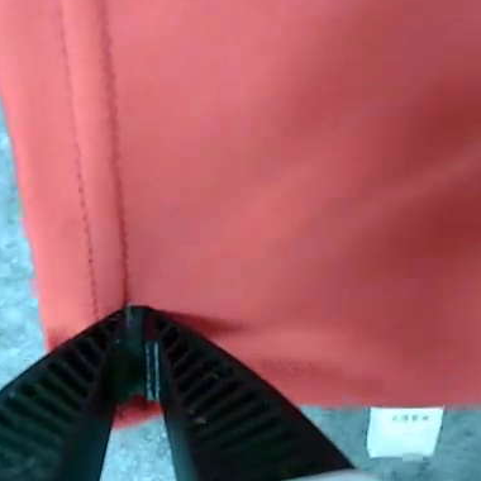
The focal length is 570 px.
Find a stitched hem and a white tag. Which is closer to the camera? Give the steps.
Stitched hem: pixel (91, 187), depth ~ 10.8 cm
White tag: pixel (403, 431), depth ~ 14.6 cm
Depths: 10.8 < 14.6
Closer: stitched hem
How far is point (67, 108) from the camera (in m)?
0.099
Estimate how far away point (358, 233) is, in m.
0.115
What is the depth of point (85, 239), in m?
0.114
